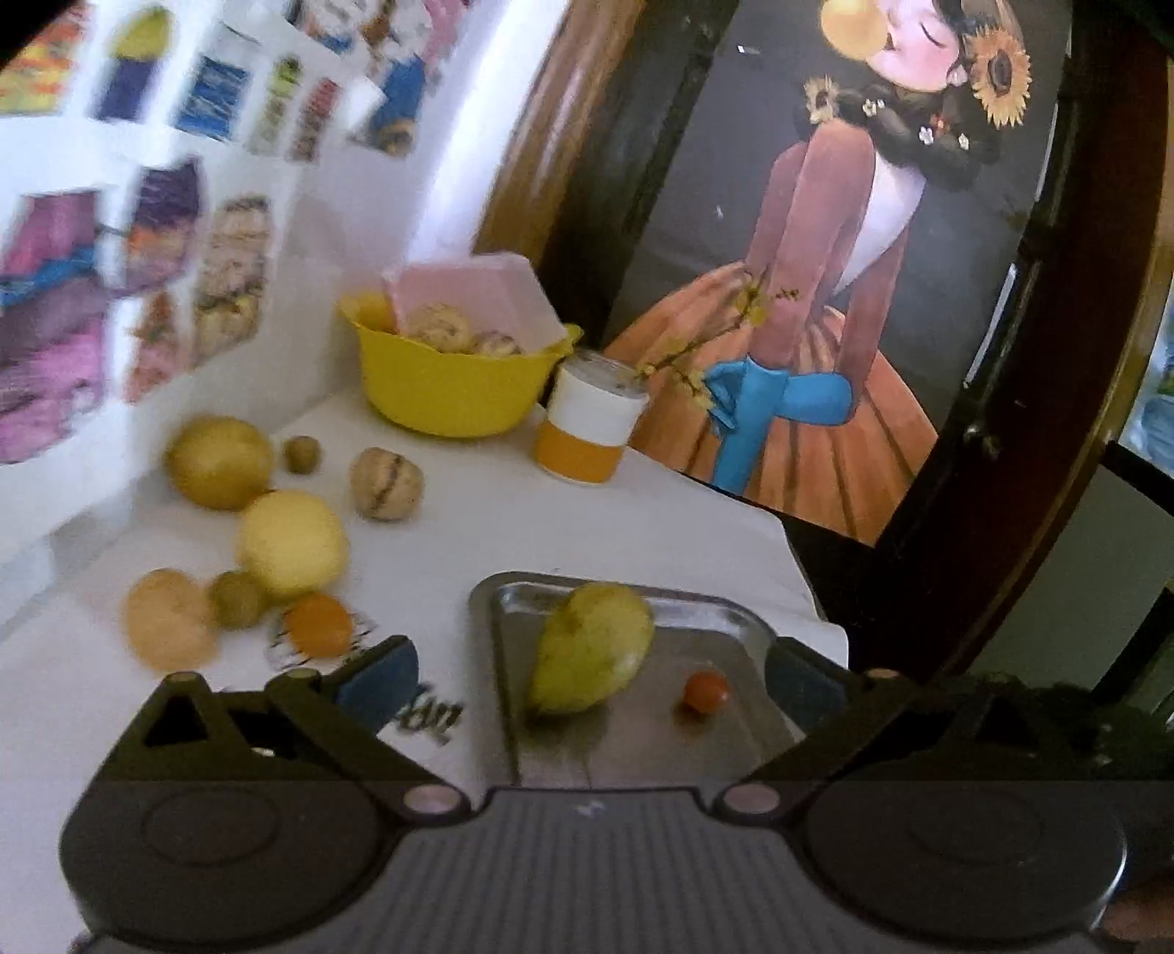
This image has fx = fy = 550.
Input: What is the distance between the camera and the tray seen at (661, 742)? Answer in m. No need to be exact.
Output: Estimated at 0.26 m.
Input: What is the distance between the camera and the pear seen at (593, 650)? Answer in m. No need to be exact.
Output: Estimated at 0.24 m.
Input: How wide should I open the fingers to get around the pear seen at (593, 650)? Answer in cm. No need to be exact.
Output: 5 cm or so.
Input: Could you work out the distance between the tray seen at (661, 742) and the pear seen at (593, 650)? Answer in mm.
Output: ~70 mm
